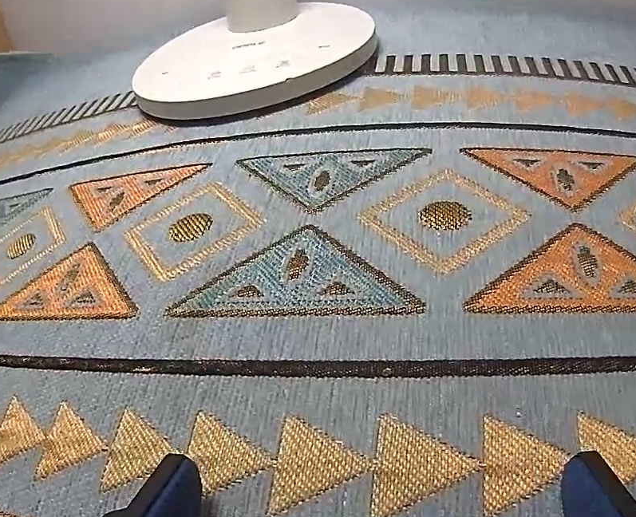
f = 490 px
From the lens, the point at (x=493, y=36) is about 28.9 centimeters away.
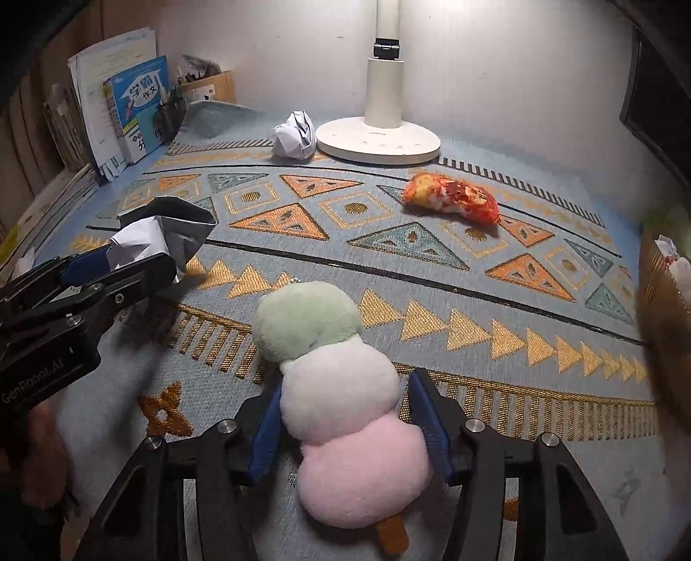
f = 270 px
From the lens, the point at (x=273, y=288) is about 15.7 centimeters away.
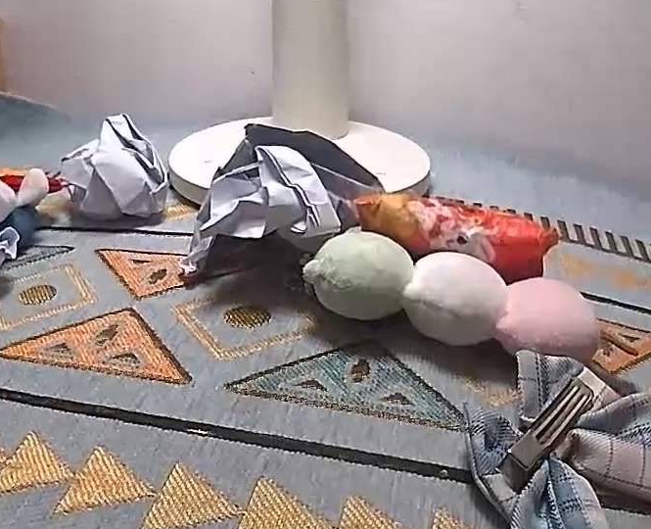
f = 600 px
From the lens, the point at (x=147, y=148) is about 30.9 centimeters away.
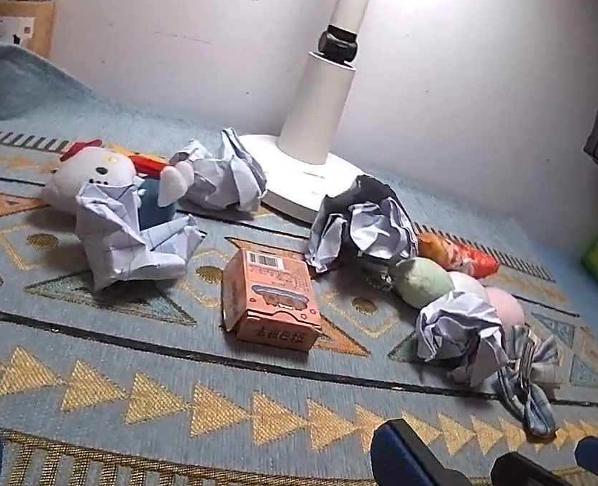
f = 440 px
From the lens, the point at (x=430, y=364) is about 25.4 centimeters away.
